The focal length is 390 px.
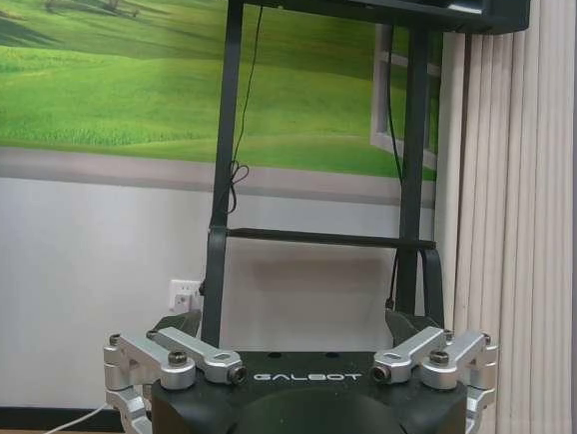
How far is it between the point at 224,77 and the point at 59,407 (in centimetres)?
100.2

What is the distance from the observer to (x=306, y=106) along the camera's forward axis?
1.171m

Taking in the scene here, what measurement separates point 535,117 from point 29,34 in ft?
4.702

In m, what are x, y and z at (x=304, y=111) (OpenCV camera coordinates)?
(0.048, -0.312, 1.169)

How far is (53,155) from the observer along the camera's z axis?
1.067m

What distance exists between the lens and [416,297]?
109.5 centimetres

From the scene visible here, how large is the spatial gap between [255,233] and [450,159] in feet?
1.997

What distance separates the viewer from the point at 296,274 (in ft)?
3.752

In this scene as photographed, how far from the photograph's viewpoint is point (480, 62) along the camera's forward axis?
1.102 meters

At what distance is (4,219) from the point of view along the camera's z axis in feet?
3.418

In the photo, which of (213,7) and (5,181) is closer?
(5,181)

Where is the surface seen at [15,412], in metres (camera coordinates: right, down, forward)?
(-0.742, 0.531, 1.010)

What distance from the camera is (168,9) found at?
1.131 meters

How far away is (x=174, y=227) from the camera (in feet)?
3.617

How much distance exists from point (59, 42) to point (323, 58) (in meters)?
0.760

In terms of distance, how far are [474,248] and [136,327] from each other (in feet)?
3.144

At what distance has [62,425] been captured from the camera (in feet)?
3.337

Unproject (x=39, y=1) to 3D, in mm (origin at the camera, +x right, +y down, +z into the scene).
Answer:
(-703, -608, 1084)

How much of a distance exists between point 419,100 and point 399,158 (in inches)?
7.09
